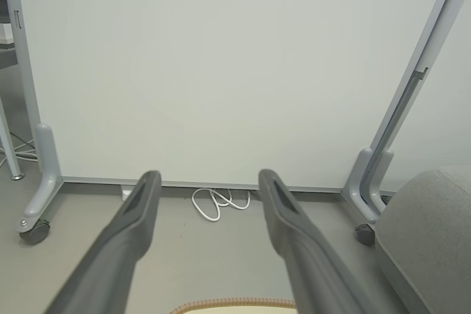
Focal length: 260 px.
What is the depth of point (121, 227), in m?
0.077
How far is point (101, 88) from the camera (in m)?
0.653
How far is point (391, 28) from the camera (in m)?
0.646
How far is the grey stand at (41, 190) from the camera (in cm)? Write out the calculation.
Real span ≈ 28.3 cm
Edge pixels: (31, 242), (53, 134)
Span in the image = √((53 - 31)² + (242 - 134)²) = 110 px
Distance from the camera = focal length × real span / span in the image = 260 × 28.3 / 110 = 66.9 cm
